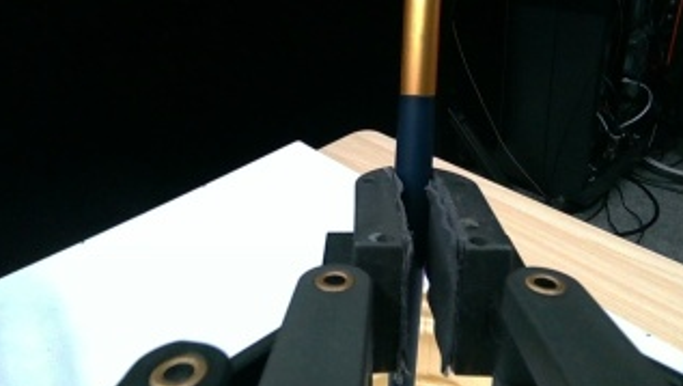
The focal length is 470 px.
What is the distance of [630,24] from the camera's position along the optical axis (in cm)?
130.9

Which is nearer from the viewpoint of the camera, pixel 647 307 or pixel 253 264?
pixel 647 307

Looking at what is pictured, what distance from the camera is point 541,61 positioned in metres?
1.169

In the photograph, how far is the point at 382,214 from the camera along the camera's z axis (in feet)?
0.260

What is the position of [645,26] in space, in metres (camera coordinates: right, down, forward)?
(0.888, -0.484, 1.295)

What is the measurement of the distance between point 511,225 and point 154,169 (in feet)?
2.618

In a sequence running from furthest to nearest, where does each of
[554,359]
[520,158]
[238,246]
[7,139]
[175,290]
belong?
[520,158] > [7,139] > [238,246] > [175,290] > [554,359]

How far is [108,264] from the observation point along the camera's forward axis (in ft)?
1.416

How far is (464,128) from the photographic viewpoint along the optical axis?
137.3 centimetres

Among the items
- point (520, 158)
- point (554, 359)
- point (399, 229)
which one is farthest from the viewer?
point (520, 158)

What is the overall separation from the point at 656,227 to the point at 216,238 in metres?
1.278

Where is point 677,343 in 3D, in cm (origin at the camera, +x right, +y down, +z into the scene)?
(21.7, 9.7, 29.3)

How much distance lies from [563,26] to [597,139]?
37.1cm

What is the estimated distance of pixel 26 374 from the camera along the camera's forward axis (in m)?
0.342

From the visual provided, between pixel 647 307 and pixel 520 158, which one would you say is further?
pixel 520 158

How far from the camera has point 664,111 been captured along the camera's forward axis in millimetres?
1363

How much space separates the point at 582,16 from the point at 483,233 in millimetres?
1200

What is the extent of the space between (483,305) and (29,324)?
418 millimetres

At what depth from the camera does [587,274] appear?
1.155ft

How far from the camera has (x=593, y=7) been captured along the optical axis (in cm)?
103.0

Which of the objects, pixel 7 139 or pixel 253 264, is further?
pixel 7 139

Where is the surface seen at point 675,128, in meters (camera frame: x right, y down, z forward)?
(1.052, -0.203, 1.404)

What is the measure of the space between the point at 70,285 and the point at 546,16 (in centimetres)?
113.9
